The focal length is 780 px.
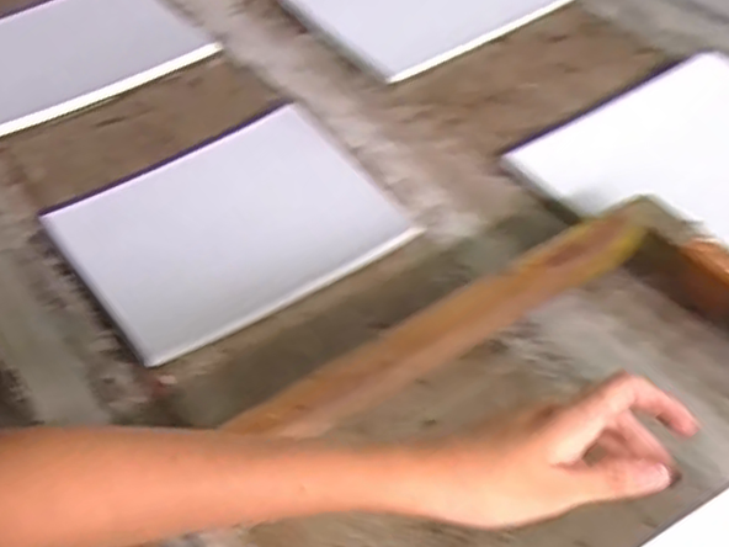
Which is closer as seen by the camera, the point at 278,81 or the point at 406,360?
the point at 406,360

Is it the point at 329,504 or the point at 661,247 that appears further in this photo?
the point at 661,247

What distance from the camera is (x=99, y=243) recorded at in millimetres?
663

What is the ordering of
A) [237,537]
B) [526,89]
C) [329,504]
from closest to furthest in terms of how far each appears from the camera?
[329,504] → [237,537] → [526,89]

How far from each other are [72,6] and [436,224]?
0.58 meters

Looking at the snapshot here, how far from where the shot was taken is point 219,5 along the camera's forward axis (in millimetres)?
978

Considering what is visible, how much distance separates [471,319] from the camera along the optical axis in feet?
1.93

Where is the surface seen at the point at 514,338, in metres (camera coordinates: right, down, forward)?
(0.114, 0.053, 0.635)

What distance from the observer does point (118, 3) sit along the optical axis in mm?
1005

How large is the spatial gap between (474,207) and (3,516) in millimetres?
528

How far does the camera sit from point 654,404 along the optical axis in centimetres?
38.5

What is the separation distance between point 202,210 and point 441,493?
0.43 metres

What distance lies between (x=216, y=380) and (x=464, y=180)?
319 millimetres

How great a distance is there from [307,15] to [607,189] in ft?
1.37

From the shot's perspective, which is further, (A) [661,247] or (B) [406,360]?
(A) [661,247]

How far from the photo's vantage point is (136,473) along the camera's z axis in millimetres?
312

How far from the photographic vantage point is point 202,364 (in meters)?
0.59

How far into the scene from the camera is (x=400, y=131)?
813mm

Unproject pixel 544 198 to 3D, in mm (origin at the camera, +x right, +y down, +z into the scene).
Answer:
(156, -64, 733)

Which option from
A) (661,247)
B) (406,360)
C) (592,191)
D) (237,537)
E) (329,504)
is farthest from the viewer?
(592,191)

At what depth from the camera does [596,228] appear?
63.8cm

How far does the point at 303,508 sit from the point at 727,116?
2.087ft

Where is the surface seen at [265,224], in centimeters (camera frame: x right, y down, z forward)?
(-9.0, -4.2, 69.2)
